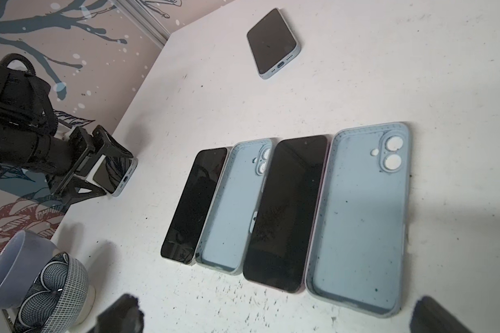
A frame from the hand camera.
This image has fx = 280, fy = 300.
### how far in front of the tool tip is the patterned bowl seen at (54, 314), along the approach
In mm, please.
~160 mm

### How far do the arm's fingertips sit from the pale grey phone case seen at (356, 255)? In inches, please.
~5.7 in

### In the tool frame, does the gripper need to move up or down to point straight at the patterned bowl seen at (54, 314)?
down

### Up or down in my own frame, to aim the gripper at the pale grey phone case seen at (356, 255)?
down

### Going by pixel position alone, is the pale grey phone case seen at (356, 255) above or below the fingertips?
above

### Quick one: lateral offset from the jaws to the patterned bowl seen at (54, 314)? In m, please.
0.273 m left

